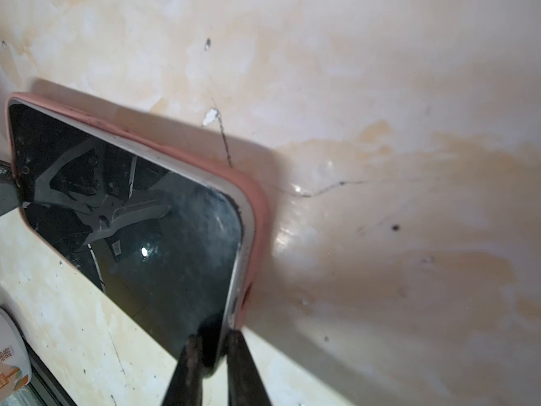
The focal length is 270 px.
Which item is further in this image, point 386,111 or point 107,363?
point 107,363

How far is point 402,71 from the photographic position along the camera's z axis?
6.9cm

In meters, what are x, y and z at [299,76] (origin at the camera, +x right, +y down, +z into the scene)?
(0.007, -0.032, 0.076)

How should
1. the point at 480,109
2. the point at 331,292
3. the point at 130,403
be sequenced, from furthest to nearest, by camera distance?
1. the point at 130,403
2. the point at 331,292
3. the point at 480,109

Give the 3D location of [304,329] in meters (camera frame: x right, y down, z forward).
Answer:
(0.010, 0.039, 0.097)

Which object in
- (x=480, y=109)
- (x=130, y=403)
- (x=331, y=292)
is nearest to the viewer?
(x=480, y=109)

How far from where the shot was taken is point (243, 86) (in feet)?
0.268

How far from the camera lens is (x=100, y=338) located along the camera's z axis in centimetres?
15.4

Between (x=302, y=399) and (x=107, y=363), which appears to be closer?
(x=302, y=399)

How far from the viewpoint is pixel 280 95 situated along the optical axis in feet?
0.259

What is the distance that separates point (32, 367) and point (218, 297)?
0.850 ft

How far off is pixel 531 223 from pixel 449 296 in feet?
0.073

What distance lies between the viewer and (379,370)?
0.298ft

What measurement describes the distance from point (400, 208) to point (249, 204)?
3.8 centimetres

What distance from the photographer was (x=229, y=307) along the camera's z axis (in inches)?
3.45

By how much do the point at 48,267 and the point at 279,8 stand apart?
197 millimetres

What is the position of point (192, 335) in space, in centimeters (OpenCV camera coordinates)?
(-2.6, 4.1, 8.9)

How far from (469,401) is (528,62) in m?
0.075

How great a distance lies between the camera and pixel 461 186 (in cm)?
7.1

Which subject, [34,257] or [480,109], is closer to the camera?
[480,109]

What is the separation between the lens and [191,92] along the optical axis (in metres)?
0.089

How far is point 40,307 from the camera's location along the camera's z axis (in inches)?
7.07

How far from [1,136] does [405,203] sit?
0.222m
